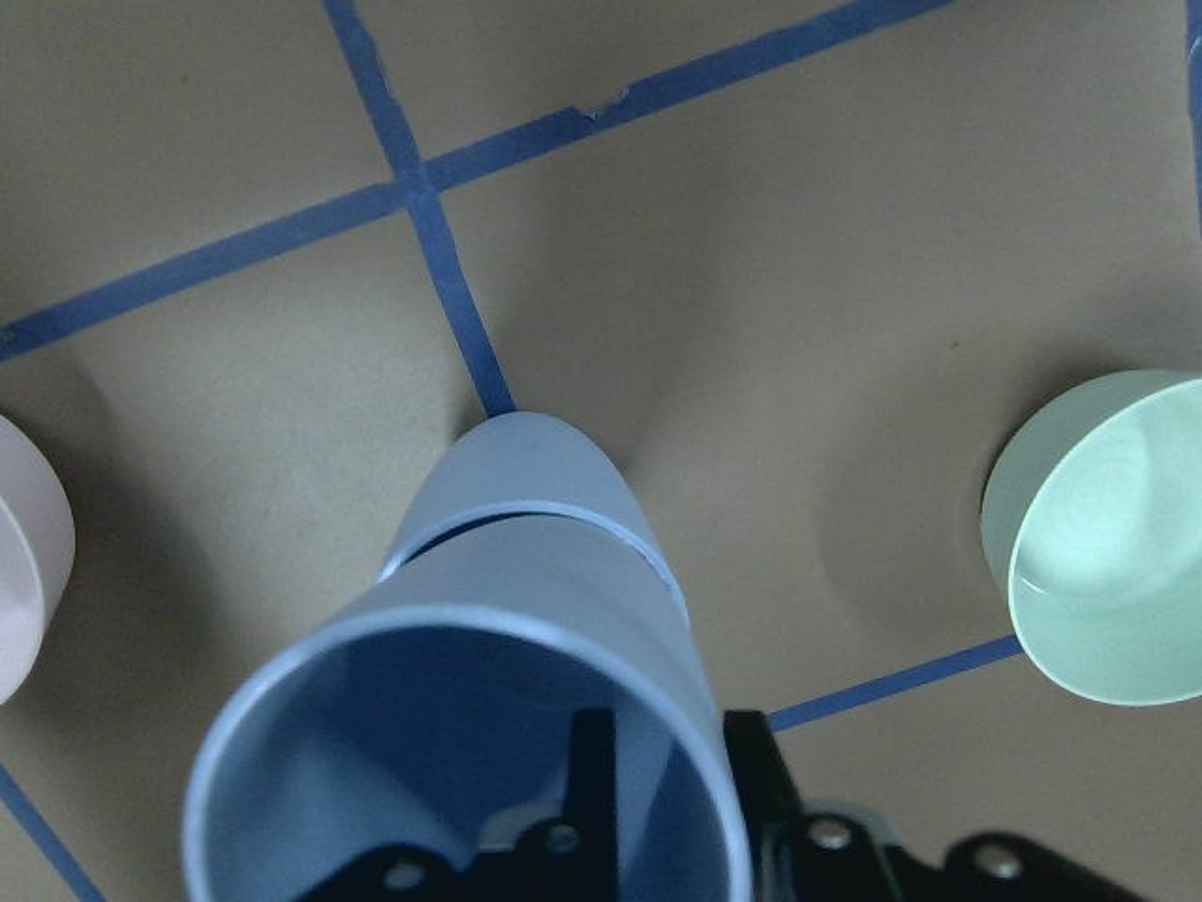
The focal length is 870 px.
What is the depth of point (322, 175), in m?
0.262
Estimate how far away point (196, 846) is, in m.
0.140
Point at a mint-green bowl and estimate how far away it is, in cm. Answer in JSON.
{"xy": [1092, 512], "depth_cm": 32.0}
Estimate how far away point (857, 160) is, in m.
0.270
